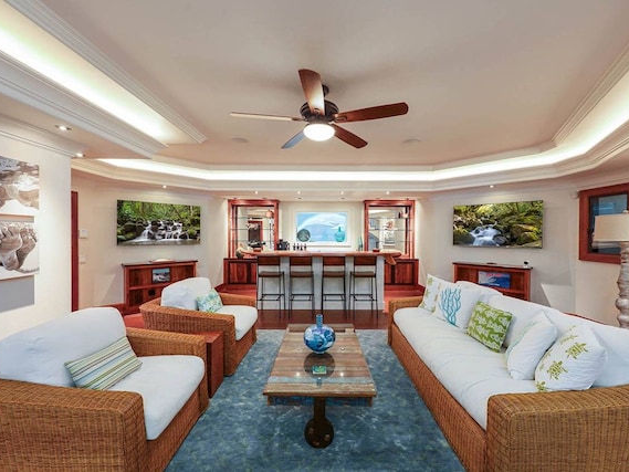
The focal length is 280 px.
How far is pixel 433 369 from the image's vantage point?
7.00ft

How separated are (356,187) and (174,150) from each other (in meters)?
3.20

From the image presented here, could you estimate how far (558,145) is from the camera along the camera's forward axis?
365 centimetres

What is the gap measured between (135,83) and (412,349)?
3.42m

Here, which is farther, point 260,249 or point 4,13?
point 260,249

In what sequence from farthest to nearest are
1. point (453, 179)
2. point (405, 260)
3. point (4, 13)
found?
point (405, 260)
point (453, 179)
point (4, 13)

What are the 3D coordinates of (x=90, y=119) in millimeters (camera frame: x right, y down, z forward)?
(-1953, -1011, 2517)

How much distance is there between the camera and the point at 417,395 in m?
2.42

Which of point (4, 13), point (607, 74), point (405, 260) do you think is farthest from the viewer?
point (405, 260)

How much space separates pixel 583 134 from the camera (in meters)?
3.29

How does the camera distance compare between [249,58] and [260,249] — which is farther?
[260,249]

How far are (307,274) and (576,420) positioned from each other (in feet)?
12.6

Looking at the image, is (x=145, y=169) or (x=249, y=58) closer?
(x=249, y=58)

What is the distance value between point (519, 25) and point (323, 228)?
5.94 m

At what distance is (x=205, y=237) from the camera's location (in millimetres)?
6191

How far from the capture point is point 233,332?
2.76 meters

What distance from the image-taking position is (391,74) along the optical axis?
2336mm

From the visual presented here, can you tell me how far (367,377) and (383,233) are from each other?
5774mm

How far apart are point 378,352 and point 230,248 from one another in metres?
4.90

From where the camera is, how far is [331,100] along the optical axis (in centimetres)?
279

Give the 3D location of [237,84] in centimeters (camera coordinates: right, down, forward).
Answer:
(-68, -134, 252)

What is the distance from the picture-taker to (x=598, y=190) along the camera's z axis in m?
3.97

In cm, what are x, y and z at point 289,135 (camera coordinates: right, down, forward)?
(-33, -132, 372)
